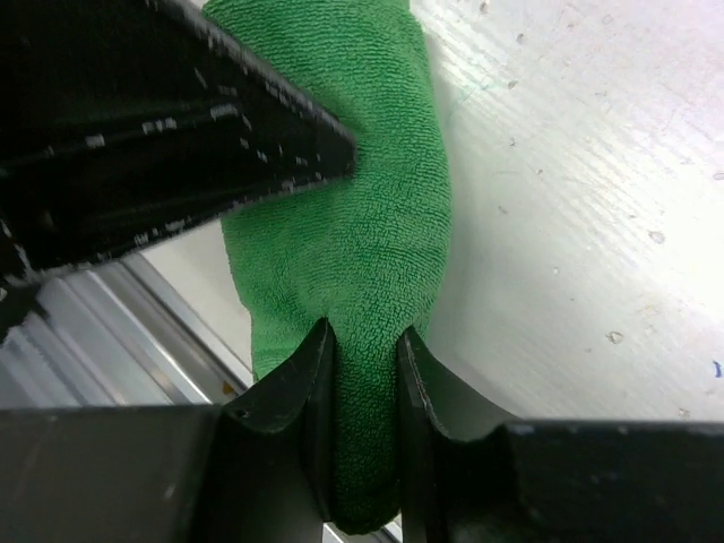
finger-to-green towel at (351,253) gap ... 3 cm
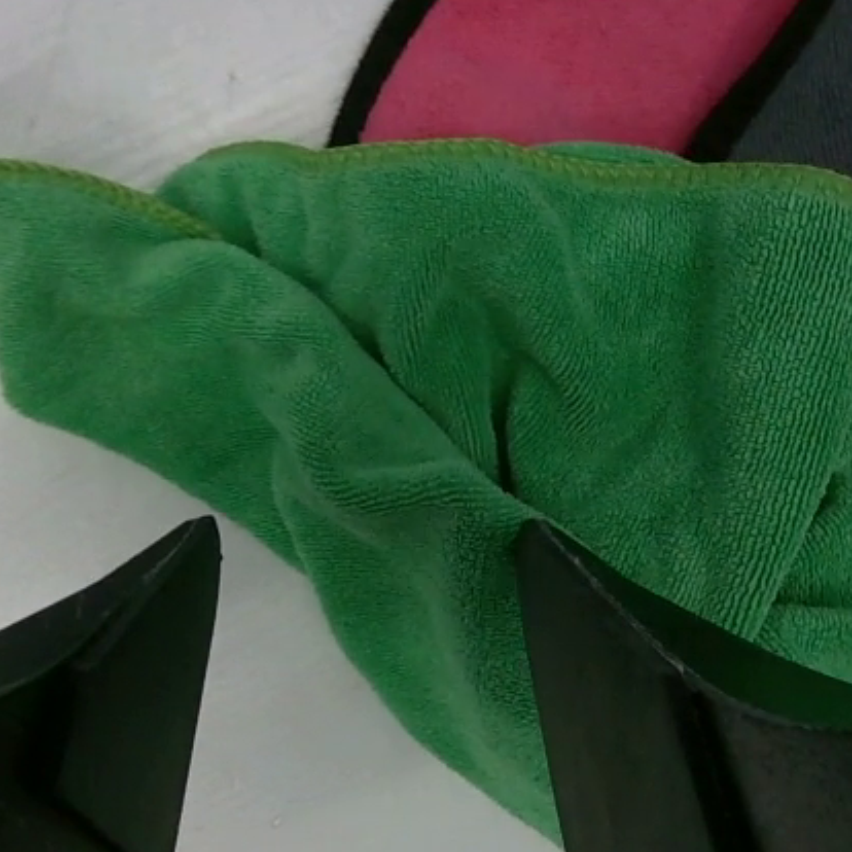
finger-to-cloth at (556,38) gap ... 14 cm
